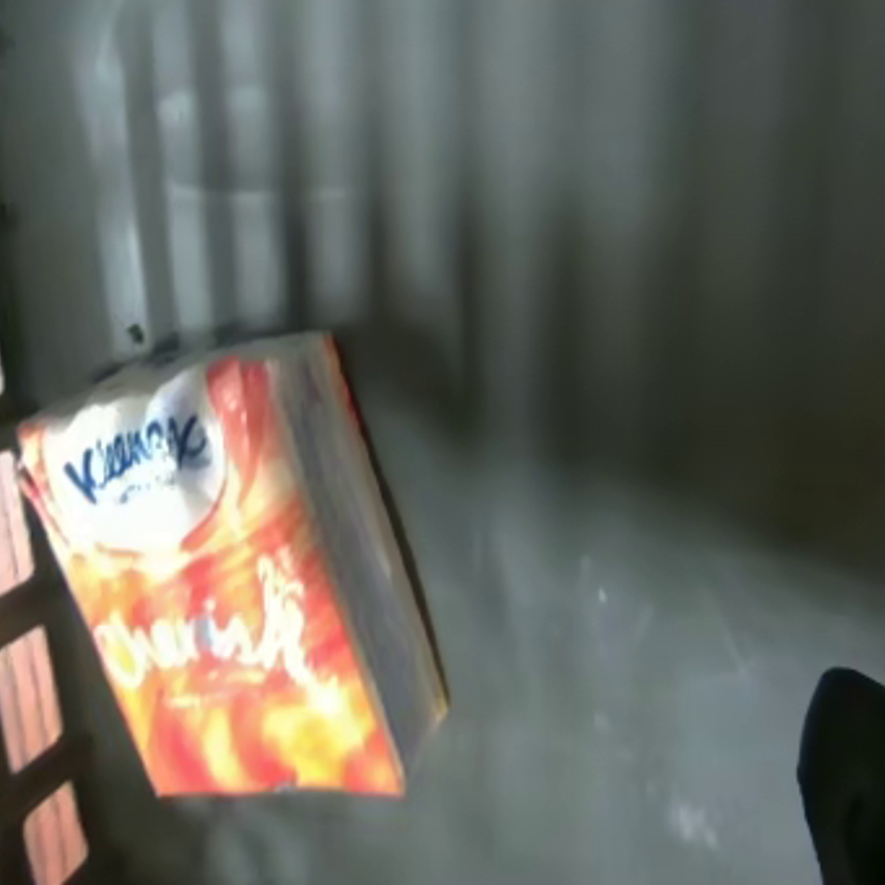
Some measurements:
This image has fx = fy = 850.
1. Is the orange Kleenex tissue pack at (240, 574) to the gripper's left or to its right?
I'd say left.
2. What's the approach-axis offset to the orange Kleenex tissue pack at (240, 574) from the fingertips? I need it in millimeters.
The orange Kleenex tissue pack at (240, 574) is 35 mm ahead.
